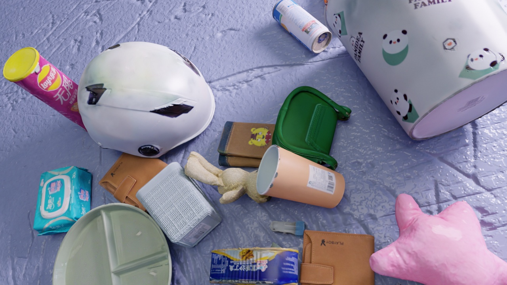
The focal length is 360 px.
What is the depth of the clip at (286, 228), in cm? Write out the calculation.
Edges: (270, 228), (305, 228)
Real size ≈ 5.6 cm
Apparent size = 305 - 270 = 35 px
Distance = focal length · real size / apparent size = 360 · 5.6 / 35 = 57.6 cm
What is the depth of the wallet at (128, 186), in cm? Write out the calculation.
Edges: (142, 157), (121, 202)
Real size ≈ 9.6 cm
Apparent size = √((142 - 121)² + (202 - 157)²) = 50 px
Distance = focal length · real size / apparent size = 360 · 9.6 / 50 = 69.1 cm
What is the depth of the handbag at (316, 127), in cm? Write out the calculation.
Edges: (272, 136), (337, 164)
Real size ≈ 12.0 cm
Apparent size = √((337 - 272)² + (164 - 136)²) = 71 px
Distance = focal length · real size / apparent size = 360 · 12.0 / 71 = 60.8 cm
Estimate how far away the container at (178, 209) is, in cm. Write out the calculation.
Edges: (154, 176), (203, 237)
Real size ≈ 13.4 cm
Apparent size = √((203 - 154)² + (237 - 176)²) = 78 px
Distance = focal length · real size / apparent size = 360 · 13.4 / 78 = 61.8 cm
